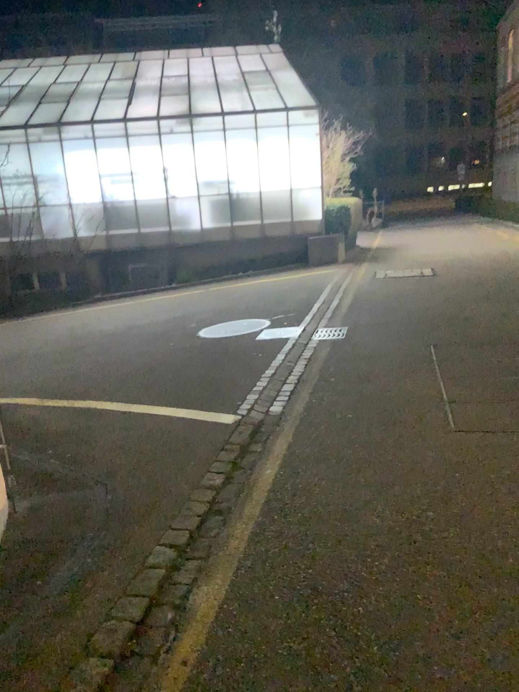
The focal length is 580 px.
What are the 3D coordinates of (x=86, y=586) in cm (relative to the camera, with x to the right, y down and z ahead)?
(-73, 105, 244)

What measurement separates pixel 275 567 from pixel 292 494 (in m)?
0.65

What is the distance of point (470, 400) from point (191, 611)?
8.79ft

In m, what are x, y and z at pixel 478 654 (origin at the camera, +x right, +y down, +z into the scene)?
(0.73, 1.05, 1.92)

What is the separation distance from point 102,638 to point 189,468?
1.43 meters

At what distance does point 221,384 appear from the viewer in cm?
494

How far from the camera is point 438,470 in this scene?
319 cm

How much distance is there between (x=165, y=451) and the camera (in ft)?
12.4

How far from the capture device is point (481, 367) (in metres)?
4.80

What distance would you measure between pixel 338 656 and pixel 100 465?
2085 millimetres

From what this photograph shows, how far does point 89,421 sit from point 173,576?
2.13m

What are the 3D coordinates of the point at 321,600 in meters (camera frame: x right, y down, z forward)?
(0.25, 1.02, 2.25)

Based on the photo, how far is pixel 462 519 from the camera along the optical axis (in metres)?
2.70

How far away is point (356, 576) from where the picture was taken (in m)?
2.38

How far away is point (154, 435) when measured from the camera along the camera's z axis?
4.04 metres

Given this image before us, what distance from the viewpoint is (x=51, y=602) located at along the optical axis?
92.4 inches

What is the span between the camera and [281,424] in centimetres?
410

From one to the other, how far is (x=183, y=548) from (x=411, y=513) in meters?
1.10
